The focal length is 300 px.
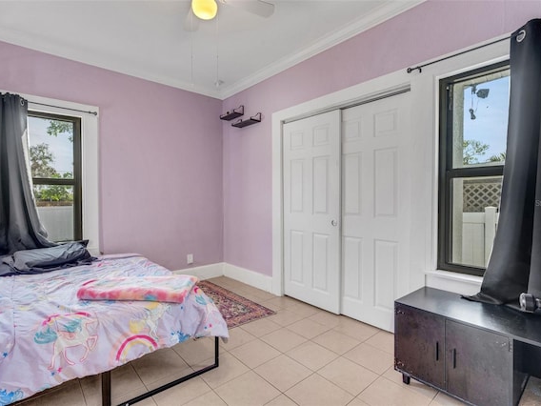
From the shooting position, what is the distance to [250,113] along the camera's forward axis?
12.9ft

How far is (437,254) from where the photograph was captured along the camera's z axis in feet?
7.40

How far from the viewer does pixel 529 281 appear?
1737mm

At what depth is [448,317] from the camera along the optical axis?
5.66 ft

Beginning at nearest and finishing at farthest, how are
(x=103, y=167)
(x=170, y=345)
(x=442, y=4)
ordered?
(x=170, y=345), (x=442, y=4), (x=103, y=167)

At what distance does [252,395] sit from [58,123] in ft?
10.8

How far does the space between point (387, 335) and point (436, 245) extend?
910 millimetres

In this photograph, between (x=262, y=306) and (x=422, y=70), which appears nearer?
(x=422, y=70)

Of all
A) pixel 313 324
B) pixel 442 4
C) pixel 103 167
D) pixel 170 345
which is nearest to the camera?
pixel 170 345

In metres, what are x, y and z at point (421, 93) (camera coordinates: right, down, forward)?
(1.15, -0.83, 2.29)

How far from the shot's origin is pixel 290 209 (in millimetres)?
3490

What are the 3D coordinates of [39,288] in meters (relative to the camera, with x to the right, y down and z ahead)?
(-1.68, 0.62, 2.12)

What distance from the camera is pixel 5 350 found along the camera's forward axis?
1381 mm

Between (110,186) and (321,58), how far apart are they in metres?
2.72

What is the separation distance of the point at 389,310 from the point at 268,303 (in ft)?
4.22

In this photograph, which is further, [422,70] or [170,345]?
[422,70]

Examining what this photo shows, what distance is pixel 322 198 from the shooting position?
314 cm

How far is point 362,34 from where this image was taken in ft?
8.79

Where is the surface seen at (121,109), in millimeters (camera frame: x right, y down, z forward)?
(-1769, -1112, 3481)

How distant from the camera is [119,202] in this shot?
3.48 m

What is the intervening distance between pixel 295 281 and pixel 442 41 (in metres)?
2.62

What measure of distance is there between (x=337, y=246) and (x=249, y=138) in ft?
6.24

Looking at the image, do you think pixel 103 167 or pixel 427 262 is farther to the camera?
pixel 103 167
